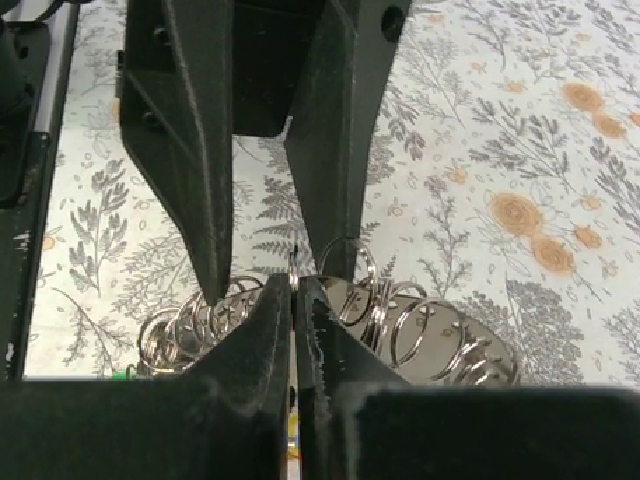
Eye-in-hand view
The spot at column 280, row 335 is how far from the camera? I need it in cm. Estimated at 10.2 centimetres.
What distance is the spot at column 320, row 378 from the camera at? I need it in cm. Looks like 8.2 centimetres.
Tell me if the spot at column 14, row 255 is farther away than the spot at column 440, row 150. no
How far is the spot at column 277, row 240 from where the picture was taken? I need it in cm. Close to 36.7 centimetres.
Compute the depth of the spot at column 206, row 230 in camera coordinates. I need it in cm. Estimated at 13.9 centimetres.
